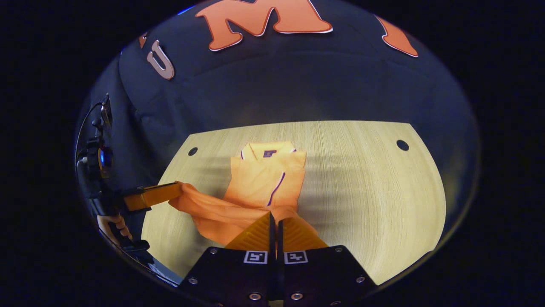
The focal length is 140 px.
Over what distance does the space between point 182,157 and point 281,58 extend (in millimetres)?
593

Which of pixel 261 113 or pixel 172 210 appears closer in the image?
pixel 172 210

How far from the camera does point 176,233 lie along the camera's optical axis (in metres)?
0.263

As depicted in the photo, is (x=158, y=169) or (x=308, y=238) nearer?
(x=308, y=238)

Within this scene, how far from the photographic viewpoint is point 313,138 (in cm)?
42.6

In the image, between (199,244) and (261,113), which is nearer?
(199,244)

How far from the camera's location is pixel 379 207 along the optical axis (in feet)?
0.713

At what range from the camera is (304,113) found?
466 mm

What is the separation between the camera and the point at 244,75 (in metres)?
0.350

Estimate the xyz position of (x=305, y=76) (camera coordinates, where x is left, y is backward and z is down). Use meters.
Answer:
(-0.094, -0.328, -0.266)

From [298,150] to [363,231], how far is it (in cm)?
30.3

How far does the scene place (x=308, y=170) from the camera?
0.343 m

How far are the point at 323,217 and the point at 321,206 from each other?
0.028 metres

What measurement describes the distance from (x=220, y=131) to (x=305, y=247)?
0.624 meters

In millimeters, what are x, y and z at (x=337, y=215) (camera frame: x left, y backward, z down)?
(-135, -240, 140)

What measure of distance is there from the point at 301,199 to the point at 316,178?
2.86 inches

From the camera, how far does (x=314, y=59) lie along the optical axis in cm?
26.7

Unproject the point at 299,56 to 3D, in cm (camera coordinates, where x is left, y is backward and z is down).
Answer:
(-7.0, -26.8, -30.8)

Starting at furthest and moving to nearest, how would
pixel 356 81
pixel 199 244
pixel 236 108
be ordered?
pixel 236 108, pixel 356 81, pixel 199 244

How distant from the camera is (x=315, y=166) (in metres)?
0.348

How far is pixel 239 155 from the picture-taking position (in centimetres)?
43.9

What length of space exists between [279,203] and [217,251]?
0.235 m

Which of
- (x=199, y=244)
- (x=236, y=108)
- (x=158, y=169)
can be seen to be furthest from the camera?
(x=158, y=169)
